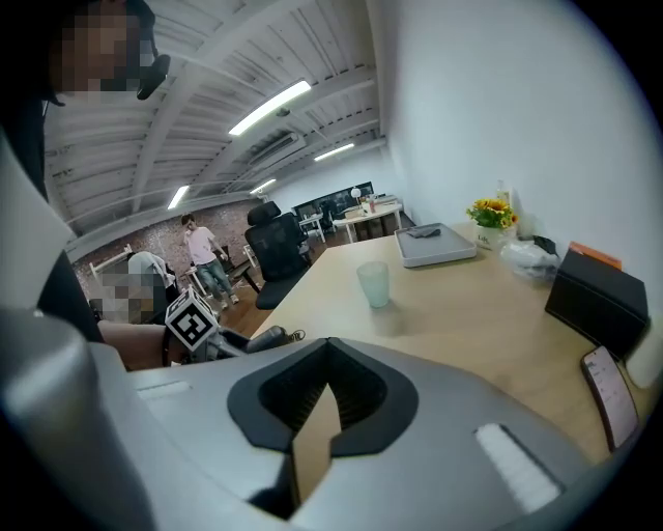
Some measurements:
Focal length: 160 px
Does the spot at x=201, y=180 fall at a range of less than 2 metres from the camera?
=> No
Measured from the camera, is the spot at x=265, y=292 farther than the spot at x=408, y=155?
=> No
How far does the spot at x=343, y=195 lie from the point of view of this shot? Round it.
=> 4.9 metres
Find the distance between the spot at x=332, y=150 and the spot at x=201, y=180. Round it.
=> 3.5 metres
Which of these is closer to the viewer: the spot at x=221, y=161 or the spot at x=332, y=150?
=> The spot at x=221, y=161
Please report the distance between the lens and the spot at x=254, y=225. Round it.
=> 1.5 metres
